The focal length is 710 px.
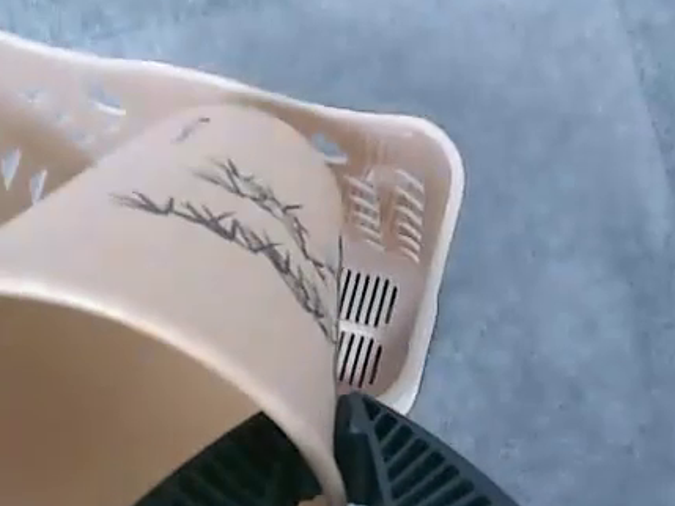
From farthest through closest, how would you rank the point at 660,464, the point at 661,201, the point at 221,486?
the point at 661,201 → the point at 660,464 → the point at 221,486

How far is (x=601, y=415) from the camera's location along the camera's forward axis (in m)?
0.303

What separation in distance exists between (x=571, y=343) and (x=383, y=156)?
0.168 metres

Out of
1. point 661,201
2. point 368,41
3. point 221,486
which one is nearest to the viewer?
point 221,486

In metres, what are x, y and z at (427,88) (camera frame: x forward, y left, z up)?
(0.355, -0.045, 0.081)

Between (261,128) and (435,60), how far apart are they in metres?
0.210

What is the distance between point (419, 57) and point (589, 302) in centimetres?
14.8

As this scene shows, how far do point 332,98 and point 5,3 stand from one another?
7.15 inches

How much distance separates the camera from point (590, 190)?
1.087ft

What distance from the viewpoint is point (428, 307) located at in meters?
0.166

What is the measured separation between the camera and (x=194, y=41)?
1.232ft

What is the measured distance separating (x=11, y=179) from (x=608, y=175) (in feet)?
0.824

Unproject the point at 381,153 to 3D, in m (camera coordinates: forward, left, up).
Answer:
(0.189, -0.012, 0.026)

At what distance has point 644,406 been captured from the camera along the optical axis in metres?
0.302

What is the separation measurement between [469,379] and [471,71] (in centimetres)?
15.3

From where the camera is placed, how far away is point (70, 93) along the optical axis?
21.4 cm

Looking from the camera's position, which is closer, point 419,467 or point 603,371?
point 419,467

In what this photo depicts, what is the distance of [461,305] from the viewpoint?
0.323 m

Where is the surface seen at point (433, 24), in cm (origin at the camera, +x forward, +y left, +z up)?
(36.4, -4.9, 11.5)

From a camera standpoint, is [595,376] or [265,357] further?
[595,376]

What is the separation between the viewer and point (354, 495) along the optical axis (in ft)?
0.383

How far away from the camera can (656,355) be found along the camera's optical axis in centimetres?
30.7
